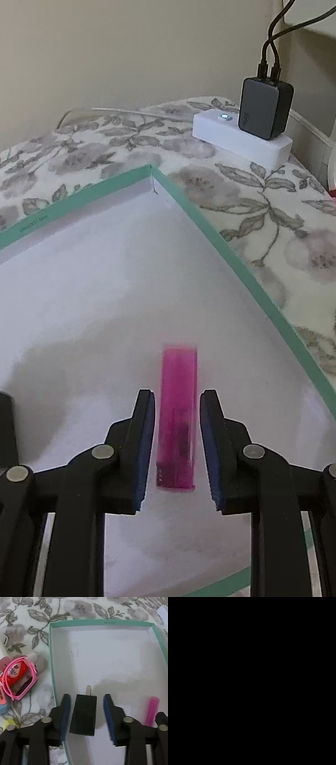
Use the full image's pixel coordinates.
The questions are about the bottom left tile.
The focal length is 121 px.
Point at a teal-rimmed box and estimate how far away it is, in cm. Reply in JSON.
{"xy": [167, 659], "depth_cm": 21.6}
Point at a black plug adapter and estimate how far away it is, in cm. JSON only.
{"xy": [83, 715], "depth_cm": 13.9}
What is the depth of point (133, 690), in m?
0.201
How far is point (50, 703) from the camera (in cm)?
17.4
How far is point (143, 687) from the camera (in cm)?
20.6
